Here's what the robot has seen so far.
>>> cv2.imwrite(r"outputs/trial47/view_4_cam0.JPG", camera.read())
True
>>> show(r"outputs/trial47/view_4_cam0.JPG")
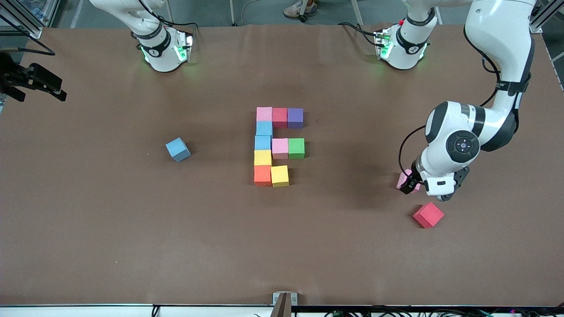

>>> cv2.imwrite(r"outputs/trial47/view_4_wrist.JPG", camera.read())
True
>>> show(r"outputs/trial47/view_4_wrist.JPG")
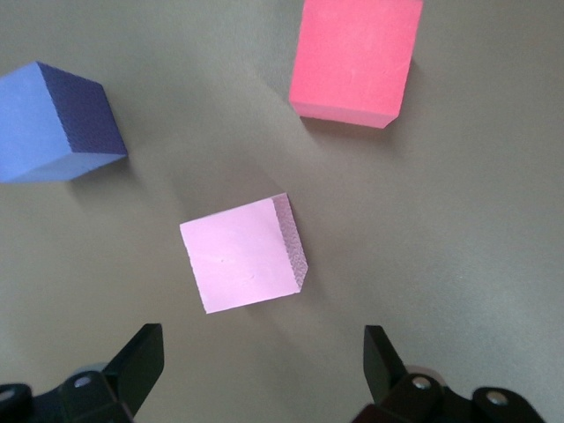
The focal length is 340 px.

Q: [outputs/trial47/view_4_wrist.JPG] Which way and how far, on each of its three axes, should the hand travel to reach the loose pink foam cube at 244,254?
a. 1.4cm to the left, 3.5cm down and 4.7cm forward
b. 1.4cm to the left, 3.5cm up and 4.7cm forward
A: b
